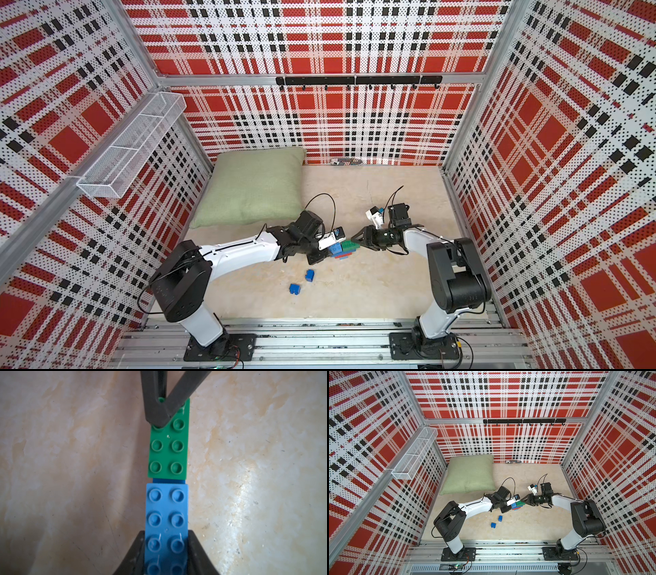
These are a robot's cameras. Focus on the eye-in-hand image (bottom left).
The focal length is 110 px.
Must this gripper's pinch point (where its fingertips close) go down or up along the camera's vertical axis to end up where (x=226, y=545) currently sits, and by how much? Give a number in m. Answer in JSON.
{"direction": "down", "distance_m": 0.040}

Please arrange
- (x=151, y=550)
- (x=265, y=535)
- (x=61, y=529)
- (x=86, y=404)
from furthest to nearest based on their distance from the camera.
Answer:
1. (x=86, y=404)
2. (x=61, y=529)
3. (x=265, y=535)
4. (x=151, y=550)

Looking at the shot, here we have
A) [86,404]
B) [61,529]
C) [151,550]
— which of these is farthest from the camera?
[86,404]

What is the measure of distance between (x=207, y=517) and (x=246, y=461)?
9.1 cm

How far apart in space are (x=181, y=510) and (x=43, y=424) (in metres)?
0.29

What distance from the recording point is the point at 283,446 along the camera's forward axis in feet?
0.51

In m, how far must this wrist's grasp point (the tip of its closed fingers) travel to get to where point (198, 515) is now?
0.08

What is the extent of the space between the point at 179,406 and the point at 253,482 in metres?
0.15

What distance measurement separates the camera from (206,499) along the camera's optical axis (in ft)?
0.52

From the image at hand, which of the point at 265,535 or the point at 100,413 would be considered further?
the point at 100,413

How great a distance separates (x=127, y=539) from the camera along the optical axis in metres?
0.16

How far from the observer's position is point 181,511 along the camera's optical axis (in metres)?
0.08

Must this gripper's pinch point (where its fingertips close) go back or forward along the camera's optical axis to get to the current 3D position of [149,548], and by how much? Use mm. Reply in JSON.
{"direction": "back", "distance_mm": 23}

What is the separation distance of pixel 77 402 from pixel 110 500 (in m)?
0.18

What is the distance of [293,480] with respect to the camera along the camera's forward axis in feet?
0.49

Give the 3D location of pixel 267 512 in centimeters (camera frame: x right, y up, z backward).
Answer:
(13.3, -4.9, -14.8)

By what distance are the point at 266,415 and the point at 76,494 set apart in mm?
308

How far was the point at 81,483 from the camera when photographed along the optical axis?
0.606 ft

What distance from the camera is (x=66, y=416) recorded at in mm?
207

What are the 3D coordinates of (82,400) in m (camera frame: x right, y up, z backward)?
(-0.150, 0.122, -0.207)

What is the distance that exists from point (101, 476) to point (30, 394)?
22.4 cm

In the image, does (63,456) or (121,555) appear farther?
(63,456)

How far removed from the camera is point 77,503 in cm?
18.1

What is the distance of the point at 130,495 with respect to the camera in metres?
0.17

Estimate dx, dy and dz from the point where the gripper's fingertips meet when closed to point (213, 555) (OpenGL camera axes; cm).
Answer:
(6.2, -5.2, -5.3)

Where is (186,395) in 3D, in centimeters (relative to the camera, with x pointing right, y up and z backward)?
(1.3, 4.5, -7.3)

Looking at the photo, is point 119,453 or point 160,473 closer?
point 160,473
